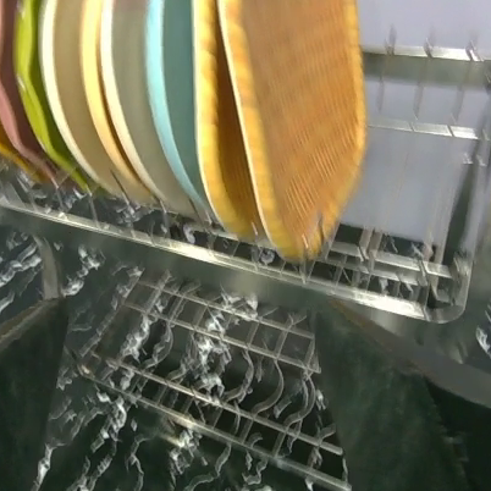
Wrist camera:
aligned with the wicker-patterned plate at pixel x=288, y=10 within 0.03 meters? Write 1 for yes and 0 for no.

0

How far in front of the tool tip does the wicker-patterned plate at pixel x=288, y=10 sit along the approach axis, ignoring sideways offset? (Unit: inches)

7.1

